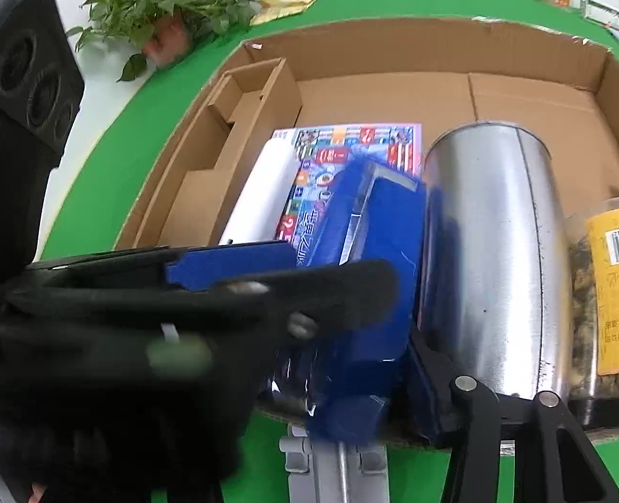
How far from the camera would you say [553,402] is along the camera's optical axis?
0.184 ft

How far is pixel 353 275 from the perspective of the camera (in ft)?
0.226

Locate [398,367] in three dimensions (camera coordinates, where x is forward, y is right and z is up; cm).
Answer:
(10.1, 3.2, -4.3)

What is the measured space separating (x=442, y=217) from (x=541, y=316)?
0.216ft

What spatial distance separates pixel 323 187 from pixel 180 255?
0.402ft

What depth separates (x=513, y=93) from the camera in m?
0.225

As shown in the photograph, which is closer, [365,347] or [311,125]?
[365,347]

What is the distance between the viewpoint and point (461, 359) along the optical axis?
100 millimetres

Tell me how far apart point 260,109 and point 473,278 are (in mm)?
213

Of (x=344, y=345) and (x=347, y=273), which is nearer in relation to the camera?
(x=347, y=273)

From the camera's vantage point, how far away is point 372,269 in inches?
2.83

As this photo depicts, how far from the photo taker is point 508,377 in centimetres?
8.5

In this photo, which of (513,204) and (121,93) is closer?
(513,204)

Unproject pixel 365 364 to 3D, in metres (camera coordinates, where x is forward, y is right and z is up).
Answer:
(0.100, 0.020, -0.041)

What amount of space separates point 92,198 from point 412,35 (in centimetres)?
57.6

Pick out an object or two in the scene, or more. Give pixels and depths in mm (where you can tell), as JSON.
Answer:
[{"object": "can", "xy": [489, 251], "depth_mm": 107}, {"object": "potted plant", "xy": [171, 10]}, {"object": "grey metal stand", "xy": [334, 482], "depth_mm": 139}]

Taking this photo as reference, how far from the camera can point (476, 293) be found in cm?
10.6

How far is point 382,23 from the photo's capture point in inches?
9.42
